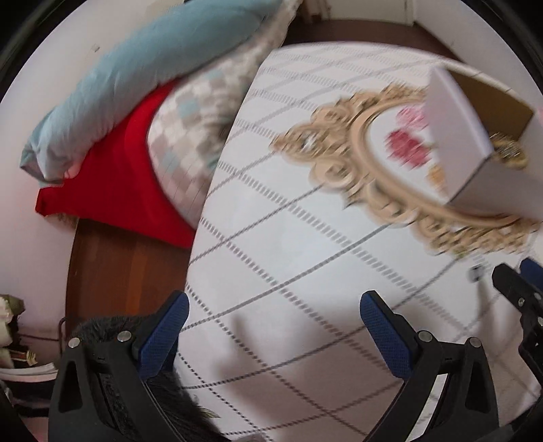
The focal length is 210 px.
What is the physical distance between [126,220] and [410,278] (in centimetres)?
59.1

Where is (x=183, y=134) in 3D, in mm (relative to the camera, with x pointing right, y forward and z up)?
(-118, 235, 127)

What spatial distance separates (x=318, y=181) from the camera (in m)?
0.172

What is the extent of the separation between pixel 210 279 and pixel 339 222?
11.8 cm

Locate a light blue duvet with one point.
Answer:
(142,68)

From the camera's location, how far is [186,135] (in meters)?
0.236

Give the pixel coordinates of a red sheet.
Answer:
[111,190]

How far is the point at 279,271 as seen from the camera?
158 millimetres

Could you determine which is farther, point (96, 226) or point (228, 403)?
point (96, 226)

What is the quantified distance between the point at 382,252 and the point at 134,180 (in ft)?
1.112

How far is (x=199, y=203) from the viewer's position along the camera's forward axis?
26.8cm

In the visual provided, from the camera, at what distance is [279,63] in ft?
0.838

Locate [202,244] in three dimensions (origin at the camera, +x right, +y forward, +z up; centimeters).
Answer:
(-6.6, 18.7, -1.3)

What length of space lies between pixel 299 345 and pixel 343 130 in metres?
0.196

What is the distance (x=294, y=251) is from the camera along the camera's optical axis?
6.29 inches

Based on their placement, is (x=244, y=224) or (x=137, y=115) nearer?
(x=244, y=224)

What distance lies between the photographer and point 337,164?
0.563 feet

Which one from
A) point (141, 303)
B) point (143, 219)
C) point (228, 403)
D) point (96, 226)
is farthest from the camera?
point (96, 226)

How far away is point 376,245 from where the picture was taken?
5.59 inches
